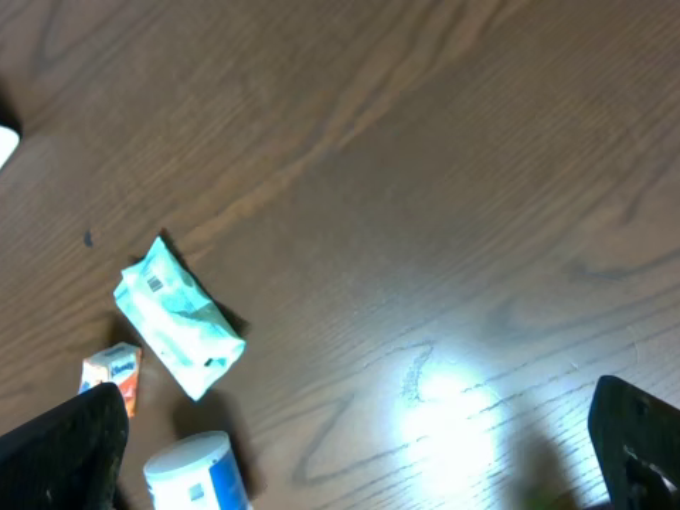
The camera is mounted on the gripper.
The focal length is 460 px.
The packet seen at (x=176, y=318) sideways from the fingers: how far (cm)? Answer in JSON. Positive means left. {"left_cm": 15.7}
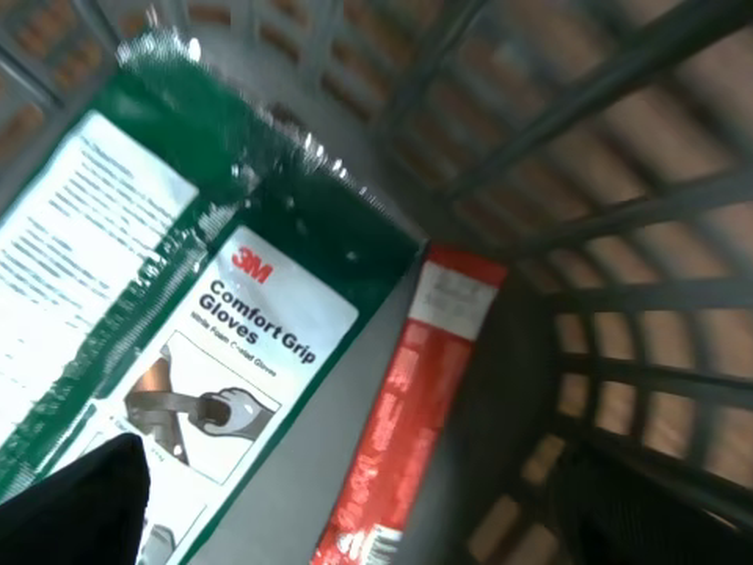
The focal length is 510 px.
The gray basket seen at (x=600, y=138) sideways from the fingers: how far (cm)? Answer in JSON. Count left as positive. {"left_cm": -6.5}
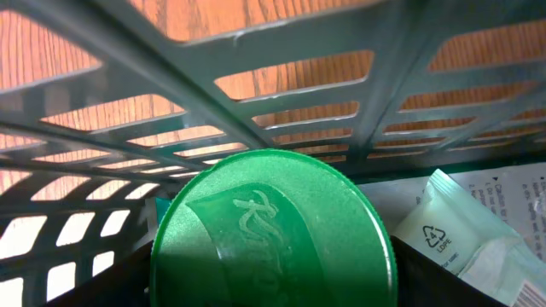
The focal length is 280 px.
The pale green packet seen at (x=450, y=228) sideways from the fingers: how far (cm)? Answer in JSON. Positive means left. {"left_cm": -8.1}
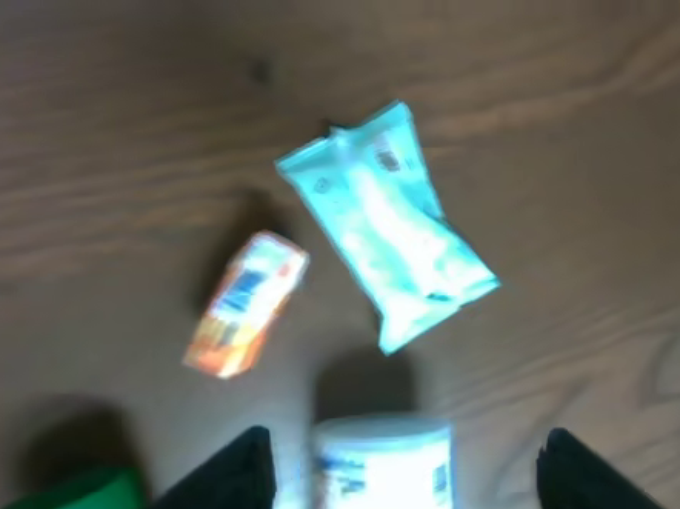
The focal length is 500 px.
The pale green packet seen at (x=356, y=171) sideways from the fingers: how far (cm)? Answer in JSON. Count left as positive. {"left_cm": 2.8}
